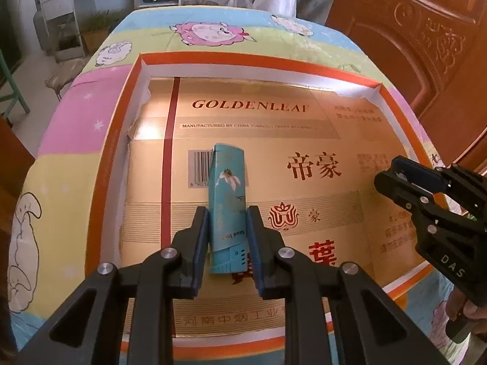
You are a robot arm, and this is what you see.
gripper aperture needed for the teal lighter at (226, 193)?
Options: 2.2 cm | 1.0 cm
2.2 cm

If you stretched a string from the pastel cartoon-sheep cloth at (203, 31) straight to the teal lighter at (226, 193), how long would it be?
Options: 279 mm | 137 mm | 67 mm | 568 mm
279 mm

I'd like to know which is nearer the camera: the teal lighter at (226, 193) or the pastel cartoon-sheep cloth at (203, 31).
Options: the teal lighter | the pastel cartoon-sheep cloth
the teal lighter

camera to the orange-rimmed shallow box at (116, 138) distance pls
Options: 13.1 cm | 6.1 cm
13.1 cm

